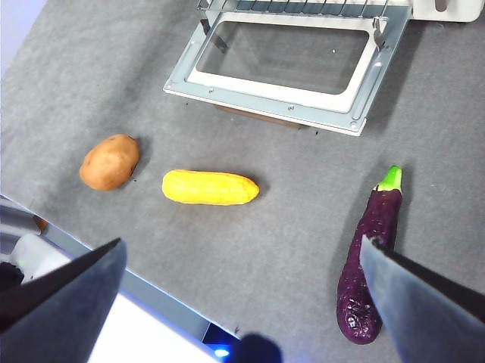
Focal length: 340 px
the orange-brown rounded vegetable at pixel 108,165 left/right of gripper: left
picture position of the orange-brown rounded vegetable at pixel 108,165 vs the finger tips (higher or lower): higher
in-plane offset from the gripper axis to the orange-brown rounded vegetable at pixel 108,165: 19.7 cm to the left, 8.4 cm down
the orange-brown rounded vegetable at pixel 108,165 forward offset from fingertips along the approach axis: 34.4 cm
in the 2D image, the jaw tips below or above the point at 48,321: above
